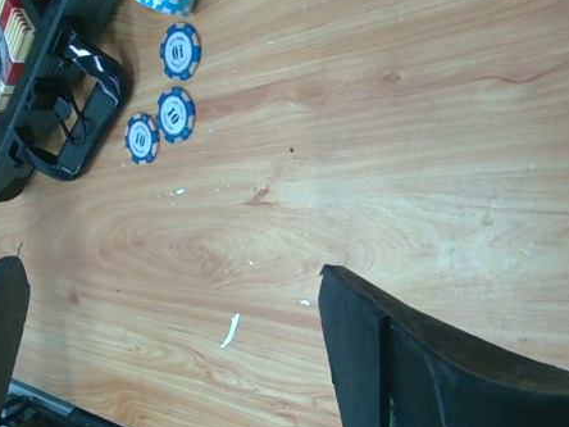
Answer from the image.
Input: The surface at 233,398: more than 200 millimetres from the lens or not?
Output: Yes
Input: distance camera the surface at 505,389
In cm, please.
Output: 6.7 centimetres
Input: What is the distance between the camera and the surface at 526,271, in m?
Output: 0.268 metres
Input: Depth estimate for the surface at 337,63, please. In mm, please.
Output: 309 millimetres
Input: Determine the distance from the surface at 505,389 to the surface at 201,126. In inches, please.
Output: 13.0 inches
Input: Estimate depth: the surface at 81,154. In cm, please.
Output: 44.1 centimetres
